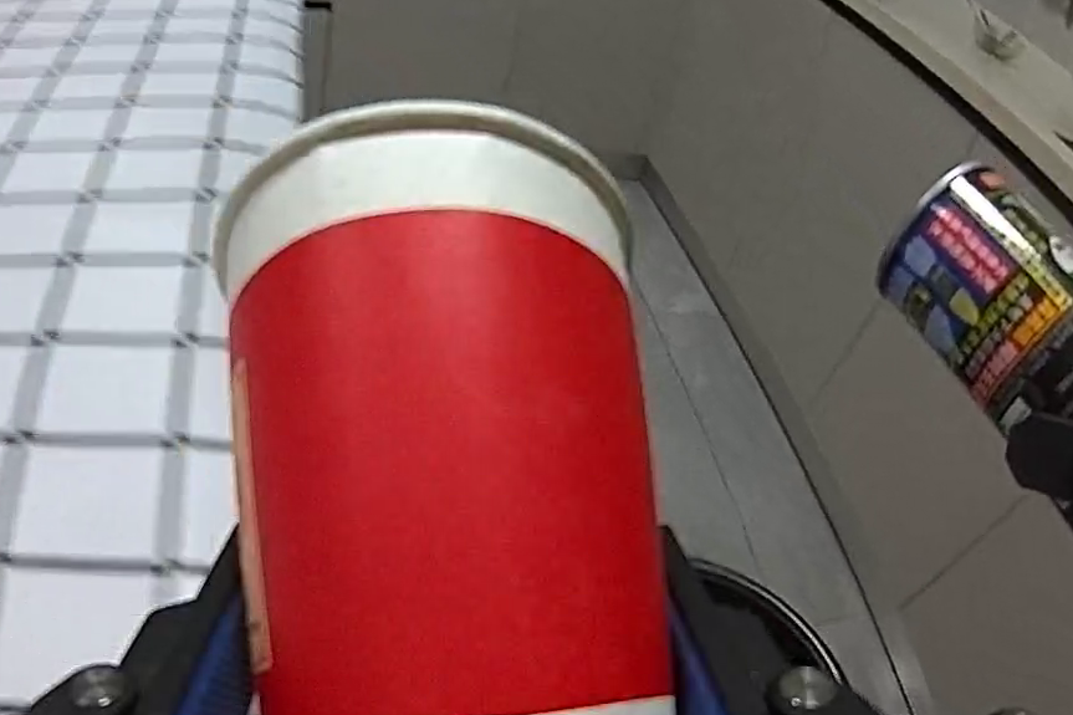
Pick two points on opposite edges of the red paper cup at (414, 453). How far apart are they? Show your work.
True span ≈ 5.1 cm
Edges: (237, 471), (645, 431)
Span in pixels = √((645 - 237)² + (471 - 431)²) = 410 px
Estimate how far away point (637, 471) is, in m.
0.091
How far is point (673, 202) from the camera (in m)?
1.853
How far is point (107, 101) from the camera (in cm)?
31.8
